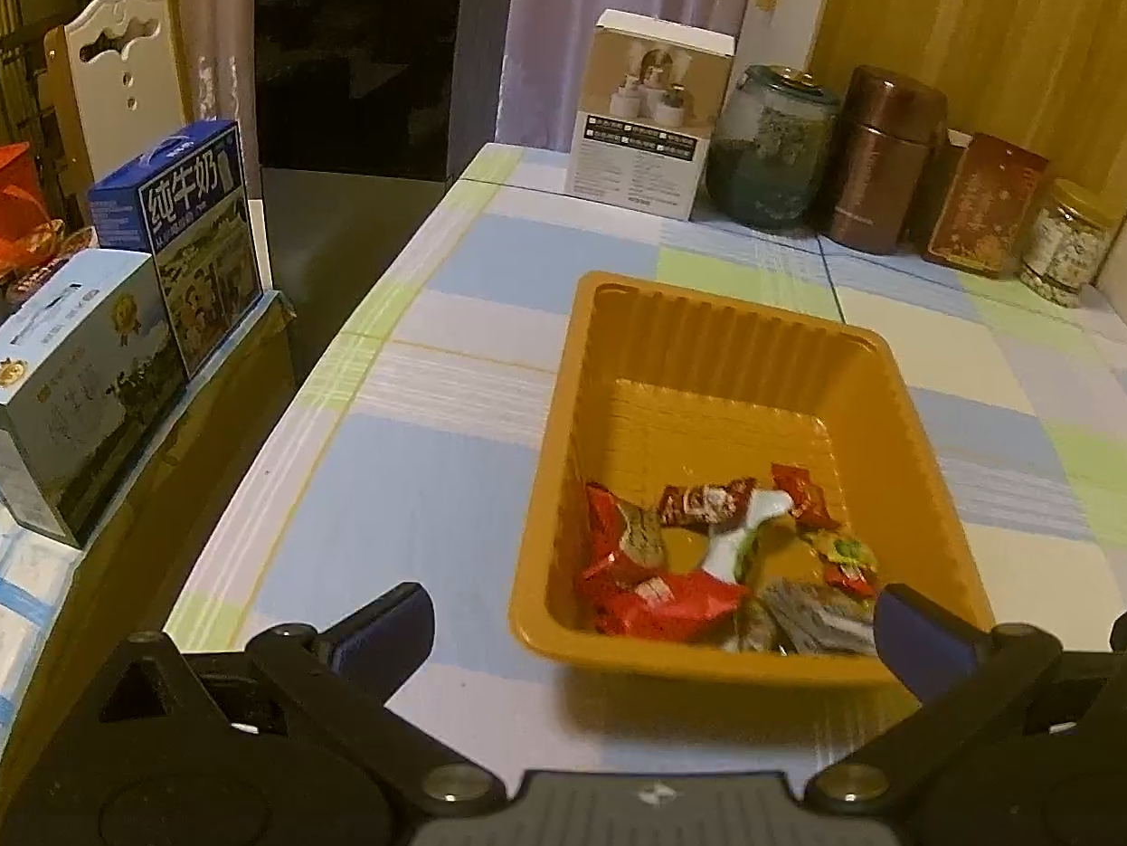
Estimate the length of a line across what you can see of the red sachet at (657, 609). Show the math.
True size: about 6.6 cm
Edge pixels: (598, 616), (741, 600)
Size in pixels = sqrt((741 - 598)^2 + (616 - 600)^2) = 144 px
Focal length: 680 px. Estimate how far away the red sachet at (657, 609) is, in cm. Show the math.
Distance from the camera = focal length * true size / size in pixels = 680 * 6.6 / 144 = 31.2 cm
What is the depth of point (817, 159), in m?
0.65
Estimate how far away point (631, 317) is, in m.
0.43
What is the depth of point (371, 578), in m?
0.30
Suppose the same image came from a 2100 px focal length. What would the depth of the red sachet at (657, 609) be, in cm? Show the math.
Distance from the camera = focal length * true size / size in pixels = 2100 * 6.6 / 144 = 96.2 cm
